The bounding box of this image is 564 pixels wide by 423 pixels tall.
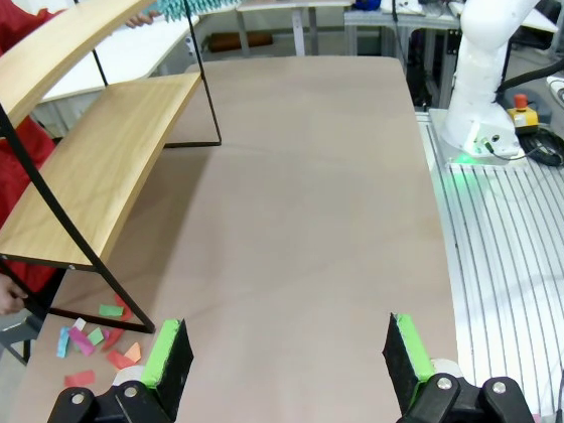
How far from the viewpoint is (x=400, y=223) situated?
0.54 meters

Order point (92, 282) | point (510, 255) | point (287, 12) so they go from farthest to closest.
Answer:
point (287, 12), point (510, 255), point (92, 282)

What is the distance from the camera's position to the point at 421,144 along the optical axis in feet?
2.16

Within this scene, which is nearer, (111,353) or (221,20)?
(111,353)

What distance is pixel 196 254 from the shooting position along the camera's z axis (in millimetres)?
536

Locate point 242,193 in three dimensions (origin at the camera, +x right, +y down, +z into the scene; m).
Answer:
(-0.067, -0.030, 0.613)

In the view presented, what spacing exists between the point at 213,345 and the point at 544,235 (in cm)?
69.9

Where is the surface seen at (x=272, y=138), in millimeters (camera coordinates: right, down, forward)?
(-18, -144, 712)

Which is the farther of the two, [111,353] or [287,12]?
[287,12]

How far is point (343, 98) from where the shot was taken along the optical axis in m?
0.79

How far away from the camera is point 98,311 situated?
0.48 metres

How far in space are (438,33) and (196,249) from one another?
2.04m

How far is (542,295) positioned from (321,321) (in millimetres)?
461

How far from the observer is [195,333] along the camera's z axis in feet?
1.47

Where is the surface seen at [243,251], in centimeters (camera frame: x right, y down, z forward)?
(-5.7, 5.8, 53.2)

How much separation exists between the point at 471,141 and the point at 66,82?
52.28 inches

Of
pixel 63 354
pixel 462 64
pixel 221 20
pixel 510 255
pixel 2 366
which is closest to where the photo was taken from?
pixel 63 354

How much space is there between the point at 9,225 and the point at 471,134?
937 mm

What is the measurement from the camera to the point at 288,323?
1.467ft

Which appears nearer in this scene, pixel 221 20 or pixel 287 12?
pixel 221 20

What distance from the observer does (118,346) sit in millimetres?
439

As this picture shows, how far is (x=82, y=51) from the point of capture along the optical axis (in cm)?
29.0

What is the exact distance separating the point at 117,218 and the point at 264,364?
0.24 meters
